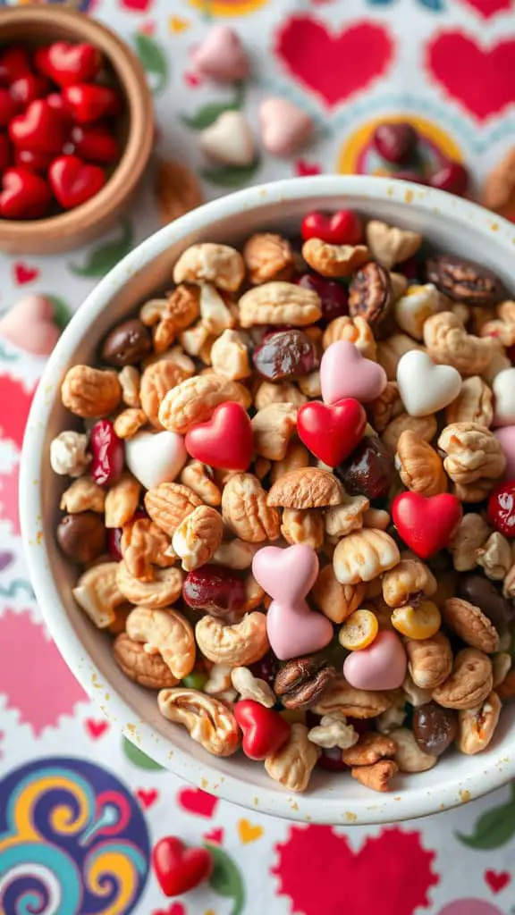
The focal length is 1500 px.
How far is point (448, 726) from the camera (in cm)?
39.0
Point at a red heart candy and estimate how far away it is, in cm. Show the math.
Position in the image: (332, 428)
Edge pixels: (299, 436), (366, 420)
Size in pixels = √((366 - 299)² + (436 - 420)²) = 69 px
Actual size ≈ 1.7 cm
Depth = focal length × actual size / size in pixels = 1500 × 1.7 / 69 = 37.0 cm
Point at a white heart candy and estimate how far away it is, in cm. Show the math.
Position in the image: (426, 383)
Edge pixels: (399, 361), (451, 403)
Size in pixels = √((451 - 399)² + (403 - 361)²) = 67 px
Actual size ≈ 1.7 cm
Depth = focal length × actual size / size in pixels = 1500 × 1.7 / 67 = 38.1 cm
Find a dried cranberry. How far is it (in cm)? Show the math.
Position in the image: (106, 454)
Edge pixels: (104, 419), (108, 485)
Size in pixels = √((108 - 104)² + (485 - 419)²) = 66 px
Actual size ≈ 1.8 cm
Depth = focal length × actual size / size in pixels = 1500 × 1.8 / 66 = 40.9 cm
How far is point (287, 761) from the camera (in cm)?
38.8
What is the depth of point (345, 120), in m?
0.465
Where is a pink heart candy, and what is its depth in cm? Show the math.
Position in the image: (296, 631)
Edge pixels: (266, 625), (332, 637)
Size in pixels = √((332 - 266)² + (637 - 625)²) = 67 px
Actual size ≈ 1.7 cm
Depth = focal length × actual size / size in pixels = 1500 × 1.7 / 67 = 38.1 cm
